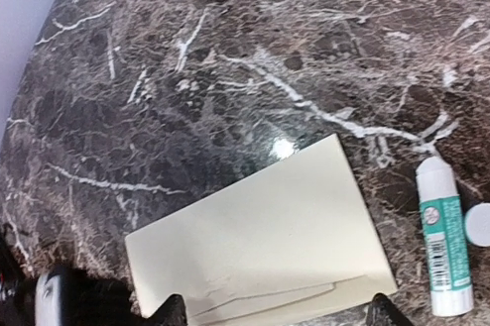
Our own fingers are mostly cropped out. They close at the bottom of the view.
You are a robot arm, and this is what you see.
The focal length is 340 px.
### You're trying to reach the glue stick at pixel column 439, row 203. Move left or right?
right

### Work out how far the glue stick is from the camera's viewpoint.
roughly 7 inches

